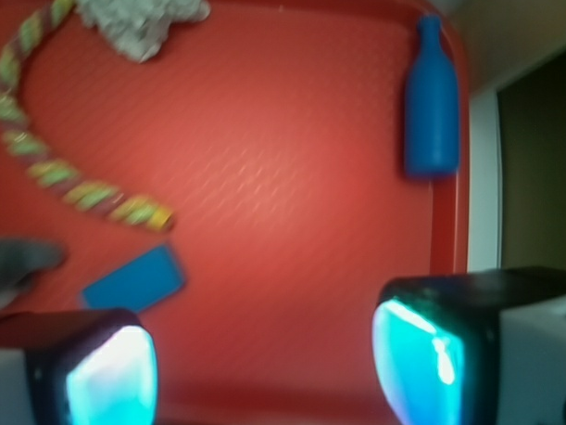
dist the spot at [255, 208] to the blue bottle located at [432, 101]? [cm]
15 centimetres

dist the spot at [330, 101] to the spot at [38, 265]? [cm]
24 centimetres

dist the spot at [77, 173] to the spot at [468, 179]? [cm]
28 centimetres

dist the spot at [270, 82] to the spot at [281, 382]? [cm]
22 centimetres

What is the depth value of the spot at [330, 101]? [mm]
239 millimetres

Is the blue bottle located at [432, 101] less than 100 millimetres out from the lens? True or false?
False

